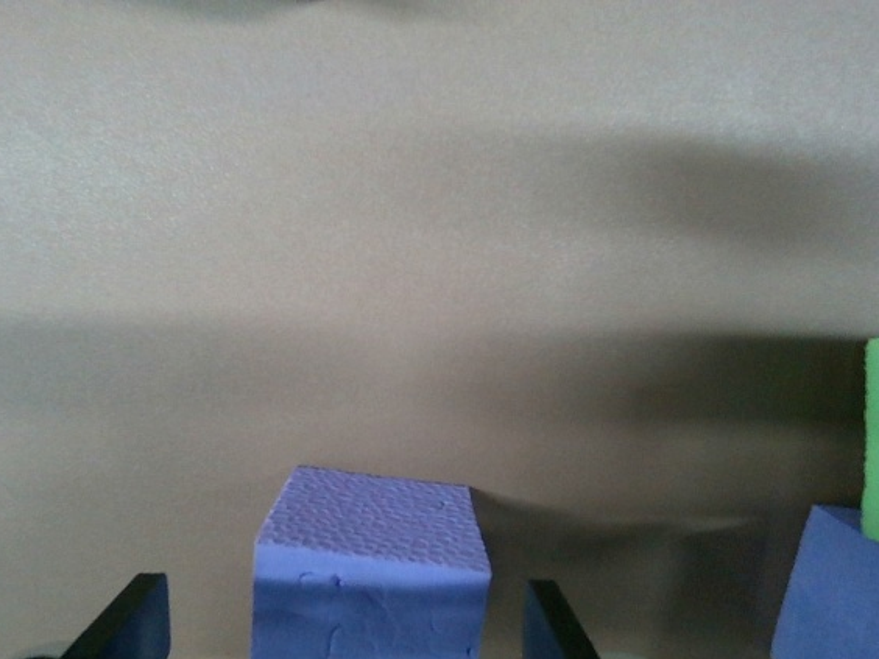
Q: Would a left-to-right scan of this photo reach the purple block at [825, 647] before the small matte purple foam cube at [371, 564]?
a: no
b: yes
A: a: no
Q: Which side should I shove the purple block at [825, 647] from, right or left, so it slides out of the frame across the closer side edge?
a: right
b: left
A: b: left
